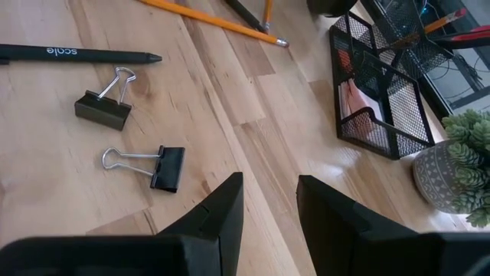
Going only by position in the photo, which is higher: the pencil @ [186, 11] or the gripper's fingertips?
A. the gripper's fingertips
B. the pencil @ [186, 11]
B. the pencil @ [186, 11]
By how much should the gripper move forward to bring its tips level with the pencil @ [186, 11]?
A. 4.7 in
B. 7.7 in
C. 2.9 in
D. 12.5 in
B. 7.7 in
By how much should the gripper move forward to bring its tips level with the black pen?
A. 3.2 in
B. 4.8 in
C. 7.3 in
A. 3.2 in
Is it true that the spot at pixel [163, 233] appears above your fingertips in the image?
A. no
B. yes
A. no
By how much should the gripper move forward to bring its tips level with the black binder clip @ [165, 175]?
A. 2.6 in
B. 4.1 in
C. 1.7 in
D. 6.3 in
A. 2.6 in
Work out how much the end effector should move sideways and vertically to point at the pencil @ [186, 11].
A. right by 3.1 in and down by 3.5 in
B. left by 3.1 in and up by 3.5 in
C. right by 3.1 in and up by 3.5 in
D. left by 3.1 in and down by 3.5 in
B. left by 3.1 in and up by 3.5 in
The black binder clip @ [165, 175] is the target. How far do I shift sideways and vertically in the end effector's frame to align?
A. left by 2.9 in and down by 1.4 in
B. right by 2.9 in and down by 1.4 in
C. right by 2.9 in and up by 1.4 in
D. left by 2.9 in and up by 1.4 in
A. left by 2.9 in and down by 1.4 in
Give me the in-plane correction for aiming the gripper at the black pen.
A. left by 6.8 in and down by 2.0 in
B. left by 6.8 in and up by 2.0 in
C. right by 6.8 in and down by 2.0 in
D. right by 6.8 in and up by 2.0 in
B. left by 6.8 in and up by 2.0 in
